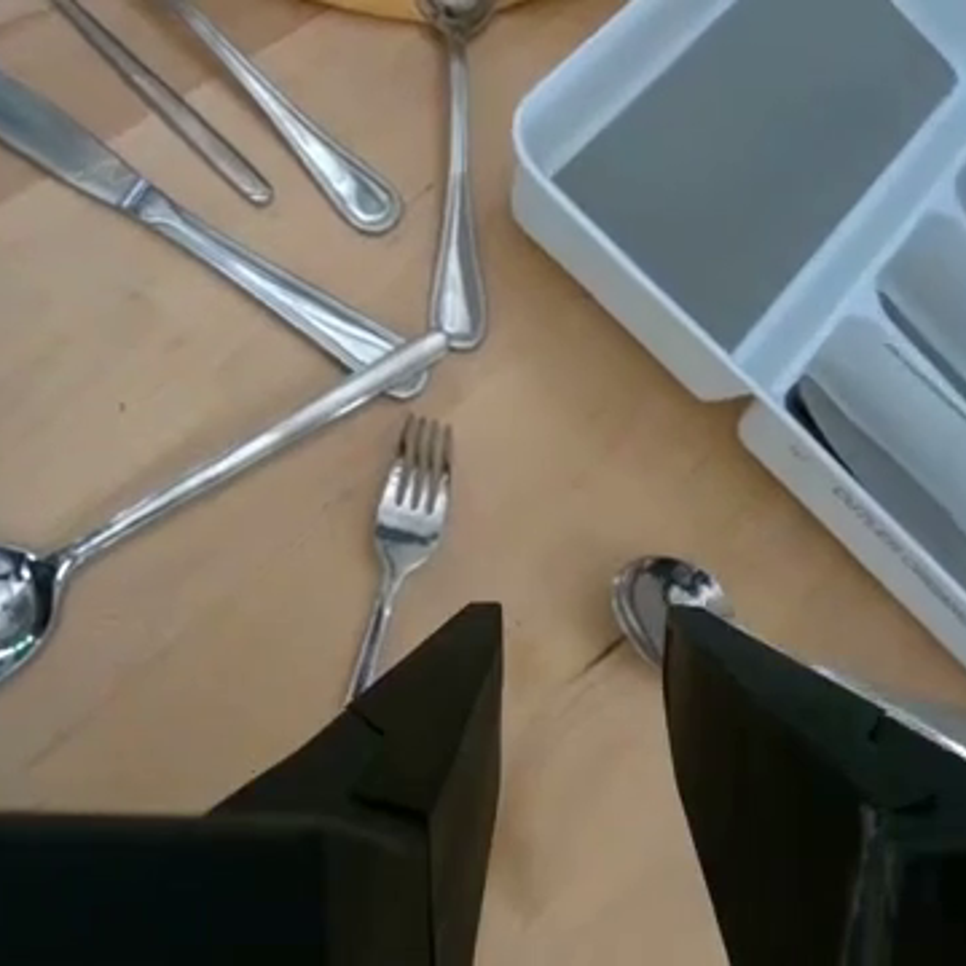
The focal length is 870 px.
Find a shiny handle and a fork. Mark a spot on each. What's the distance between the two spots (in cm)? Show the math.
Shiny handle: at (336, 326), depth ≈ 29.1 cm
Fork: at (419, 478), depth ≈ 28.8 cm
Difference across the image ≈ 5.8 cm
Depth difference = 29.1 - 28.8 = 0.3 cm
Distance = √(difference across the image² + depth difference²) = √(5.8² + 0.3²) = 5.8 cm
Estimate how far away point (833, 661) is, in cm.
32.2
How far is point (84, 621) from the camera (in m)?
0.26
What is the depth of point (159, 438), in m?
0.27
